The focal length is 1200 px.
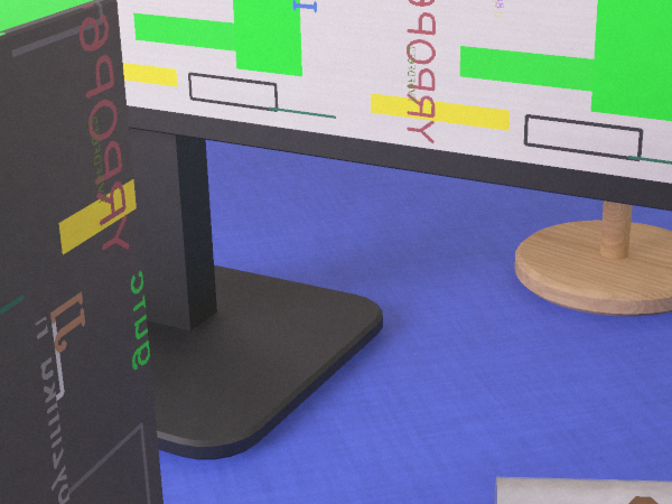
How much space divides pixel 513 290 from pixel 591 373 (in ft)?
0.337

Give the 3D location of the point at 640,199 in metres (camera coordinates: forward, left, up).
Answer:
(0.473, -0.120, 0.021)

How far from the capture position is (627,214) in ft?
2.237

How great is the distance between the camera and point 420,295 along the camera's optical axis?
0.686 m

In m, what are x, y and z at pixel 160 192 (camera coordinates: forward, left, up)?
(0.604, 0.088, 0.030)

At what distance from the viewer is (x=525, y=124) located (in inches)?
19.09

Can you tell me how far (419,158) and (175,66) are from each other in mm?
128

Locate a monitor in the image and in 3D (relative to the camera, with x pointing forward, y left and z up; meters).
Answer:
[388, 99], at (0.511, -0.022, 0.065)

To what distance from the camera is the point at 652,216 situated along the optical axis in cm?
79.0

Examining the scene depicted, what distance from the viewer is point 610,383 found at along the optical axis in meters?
0.587

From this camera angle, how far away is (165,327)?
2.076 ft

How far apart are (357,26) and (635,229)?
29.8 cm

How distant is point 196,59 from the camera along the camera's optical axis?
552mm

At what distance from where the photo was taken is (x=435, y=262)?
28.67 inches

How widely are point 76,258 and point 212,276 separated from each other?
319mm
